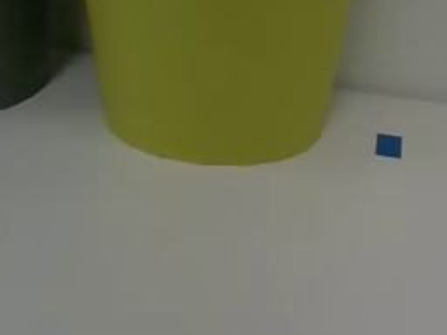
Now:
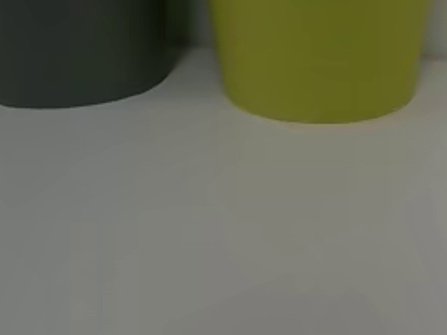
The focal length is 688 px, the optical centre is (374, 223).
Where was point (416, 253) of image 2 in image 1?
out of view
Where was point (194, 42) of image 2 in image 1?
[81, 48]
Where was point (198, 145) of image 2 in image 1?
[58, 183]
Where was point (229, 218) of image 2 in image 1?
[73, 288]
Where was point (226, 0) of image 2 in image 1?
[105, 15]
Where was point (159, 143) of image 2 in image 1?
[12, 178]
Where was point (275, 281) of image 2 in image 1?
out of view
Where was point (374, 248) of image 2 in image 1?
out of view
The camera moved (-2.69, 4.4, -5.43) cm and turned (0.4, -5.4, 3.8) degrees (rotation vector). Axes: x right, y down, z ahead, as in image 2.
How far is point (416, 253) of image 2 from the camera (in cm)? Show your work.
Match in image 1: out of view, so can't triangulate
Estimated depth ≈ 36.4 cm
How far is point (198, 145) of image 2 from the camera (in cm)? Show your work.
Match in image 1: (58, 183)
Lens distortion: small
With the camera's turn undone = (58, 183) rotated by (-0.4, 5.4, -3.8) degrees = (132, 207)
Disparity in x = 132 − 198 = -66 px
Pixels from centre = 132 − 374 = -242 px
Depth = (focal length × move right − pixels from centre × move ahead) ÷ disparity = (688 × (-2.69) − (-242) × (-5.43)) ÷ (-66) = (-1850.72 − 1314.06) ÷ (-66) = -3164.78 ÷ (-66) = 48.0 cm
